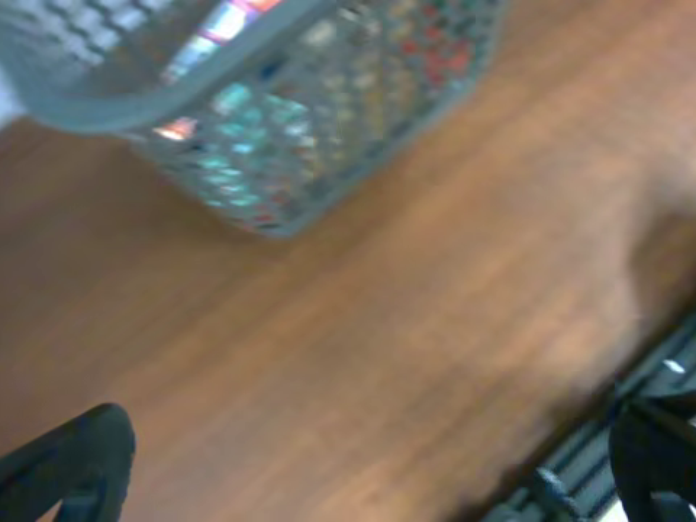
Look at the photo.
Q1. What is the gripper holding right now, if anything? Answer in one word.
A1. Nothing

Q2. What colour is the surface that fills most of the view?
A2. Warm brown

Q3. For this image, determine the depth of the basket at (109, 108). Measure in cm.
A3. 24.8 centimetres

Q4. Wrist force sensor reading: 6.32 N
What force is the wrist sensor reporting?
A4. The wrist force sensor is reporting 6.32 N.

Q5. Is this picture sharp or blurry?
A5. The picture is quite blurry, with soft edges and little fine detail.

